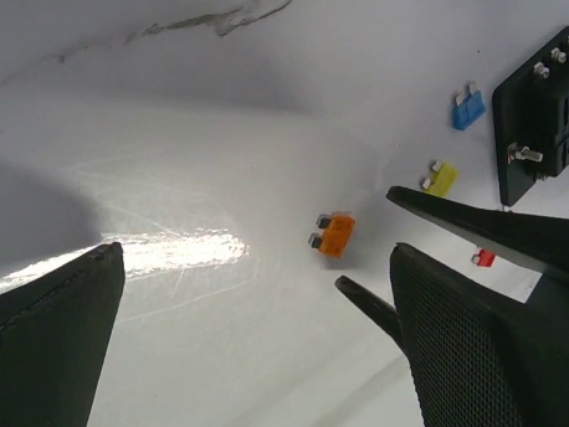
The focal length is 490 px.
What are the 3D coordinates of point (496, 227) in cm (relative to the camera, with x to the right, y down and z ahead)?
(7.9, 0.5, 18.7)

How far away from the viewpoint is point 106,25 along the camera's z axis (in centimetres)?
12.8

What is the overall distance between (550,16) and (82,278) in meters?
0.263

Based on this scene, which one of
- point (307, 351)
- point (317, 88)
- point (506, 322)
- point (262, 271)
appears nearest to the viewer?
point (506, 322)

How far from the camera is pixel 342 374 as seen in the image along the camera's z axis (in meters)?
0.274

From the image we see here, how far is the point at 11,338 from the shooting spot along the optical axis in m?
0.085

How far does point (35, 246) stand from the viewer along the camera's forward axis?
0.141 m

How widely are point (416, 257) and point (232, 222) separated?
7.7 cm

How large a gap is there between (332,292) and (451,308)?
0.452 ft

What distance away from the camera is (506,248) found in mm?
187

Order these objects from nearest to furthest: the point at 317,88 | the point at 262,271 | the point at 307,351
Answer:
the point at 317,88 → the point at 262,271 → the point at 307,351

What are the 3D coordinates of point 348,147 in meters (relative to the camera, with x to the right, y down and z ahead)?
(0.027, -0.028, 0.204)

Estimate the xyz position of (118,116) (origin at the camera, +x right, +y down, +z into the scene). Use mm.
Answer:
(-49, -29, 140)

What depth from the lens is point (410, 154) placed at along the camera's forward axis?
0.757 ft

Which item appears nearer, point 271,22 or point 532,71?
point 271,22

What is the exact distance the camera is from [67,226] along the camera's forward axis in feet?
0.474

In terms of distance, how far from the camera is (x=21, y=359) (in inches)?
3.49

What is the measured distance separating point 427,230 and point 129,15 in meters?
0.192

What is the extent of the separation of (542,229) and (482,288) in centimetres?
8.6

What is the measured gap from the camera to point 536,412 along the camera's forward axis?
7.1 centimetres

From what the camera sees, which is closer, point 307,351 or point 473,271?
point 307,351

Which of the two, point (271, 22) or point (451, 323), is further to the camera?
point (271, 22)

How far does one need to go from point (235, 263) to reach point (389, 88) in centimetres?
9.7
